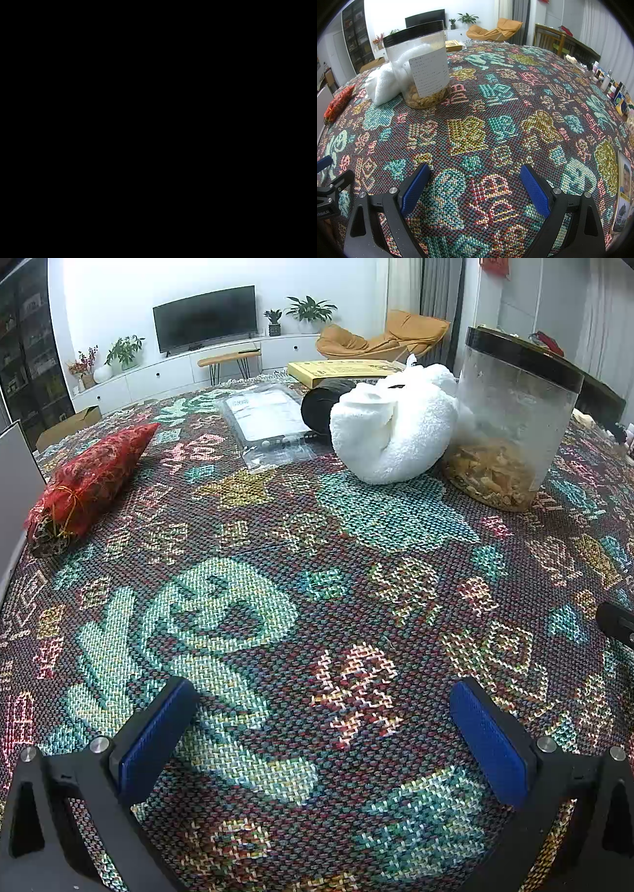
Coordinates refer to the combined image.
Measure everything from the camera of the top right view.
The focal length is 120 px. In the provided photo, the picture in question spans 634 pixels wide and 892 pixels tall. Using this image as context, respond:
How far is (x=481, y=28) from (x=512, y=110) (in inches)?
88.96

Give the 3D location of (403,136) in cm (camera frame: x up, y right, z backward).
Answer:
(-0.7, -9.2, -14.2)

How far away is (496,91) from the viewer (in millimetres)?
196

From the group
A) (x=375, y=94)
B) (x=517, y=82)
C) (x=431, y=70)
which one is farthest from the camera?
(x=517, y=82)

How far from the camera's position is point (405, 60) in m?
0.111

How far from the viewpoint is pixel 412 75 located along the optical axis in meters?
0.127

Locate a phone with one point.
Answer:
(624, 190)

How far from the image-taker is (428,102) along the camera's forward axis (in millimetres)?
168

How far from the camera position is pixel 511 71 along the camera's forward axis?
9.81 inches

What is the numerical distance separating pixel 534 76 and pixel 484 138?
0.217 meters

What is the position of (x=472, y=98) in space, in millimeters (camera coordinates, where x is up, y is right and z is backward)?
(52, -2, -185)

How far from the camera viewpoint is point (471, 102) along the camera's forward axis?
18.0 centimetres

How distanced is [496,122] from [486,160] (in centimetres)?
5.5

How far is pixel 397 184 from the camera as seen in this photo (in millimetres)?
104

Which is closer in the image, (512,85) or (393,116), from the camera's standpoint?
(393,116)

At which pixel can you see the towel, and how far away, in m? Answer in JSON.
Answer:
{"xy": [380, 87], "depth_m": 0.154}

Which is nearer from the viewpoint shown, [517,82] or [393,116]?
[393,116]

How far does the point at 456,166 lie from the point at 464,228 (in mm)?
62

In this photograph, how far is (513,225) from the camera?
8.1cm
